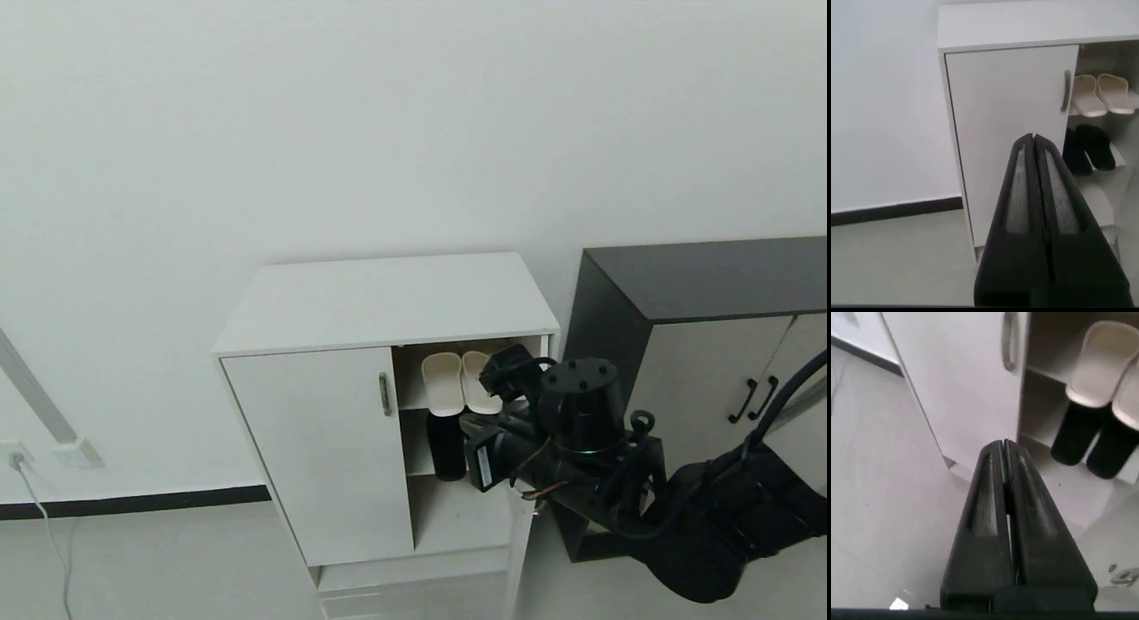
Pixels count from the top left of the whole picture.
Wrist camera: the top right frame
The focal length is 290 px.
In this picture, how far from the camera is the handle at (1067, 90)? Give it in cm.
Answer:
61.4 cm
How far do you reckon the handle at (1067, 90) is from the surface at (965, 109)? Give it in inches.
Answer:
8.6 in
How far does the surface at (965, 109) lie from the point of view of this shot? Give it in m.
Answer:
0.613 m
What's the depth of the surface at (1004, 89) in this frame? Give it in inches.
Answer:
23.5 in
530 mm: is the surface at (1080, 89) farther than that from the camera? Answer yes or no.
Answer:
yes
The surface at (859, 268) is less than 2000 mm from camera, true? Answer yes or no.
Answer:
yes
